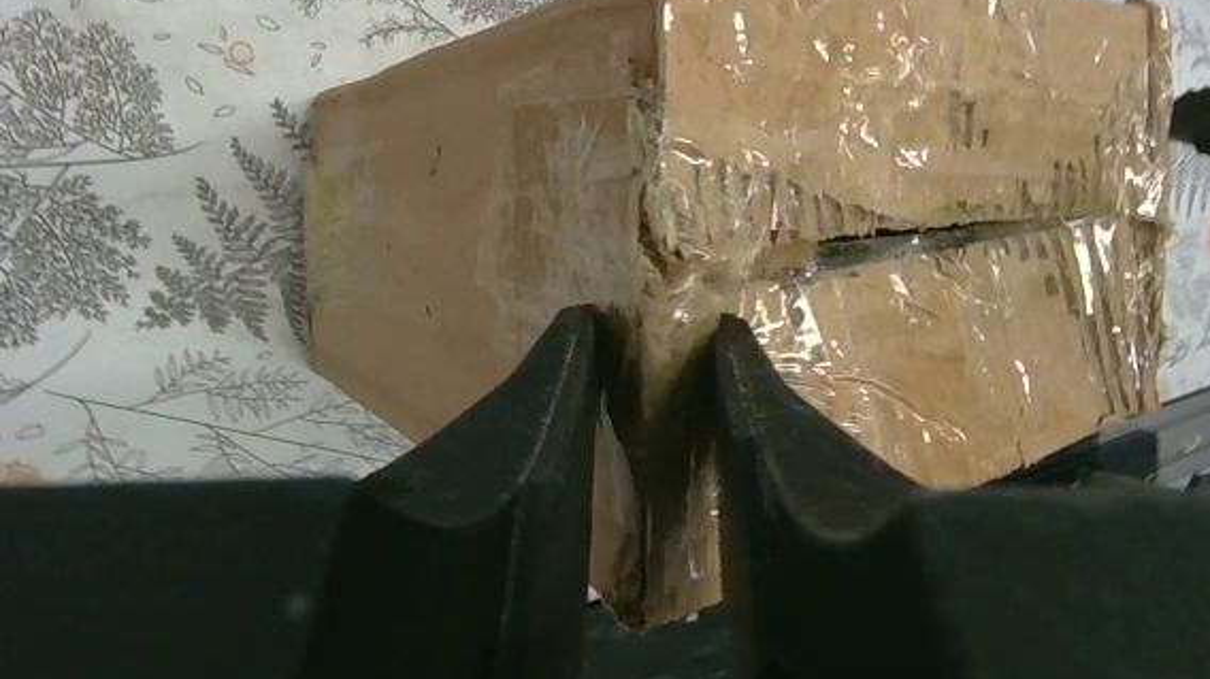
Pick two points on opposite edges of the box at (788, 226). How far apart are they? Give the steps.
Actual size ≈ 23.0 cm
Opposite edges: (375, 410), (1167, 59)
Size in pixels = sqrt((1167 - 375)^2 + (410 - 59)^2) = 866 px
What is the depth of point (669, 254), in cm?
12.6
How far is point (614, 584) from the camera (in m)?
0.129
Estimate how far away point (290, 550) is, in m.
0.032
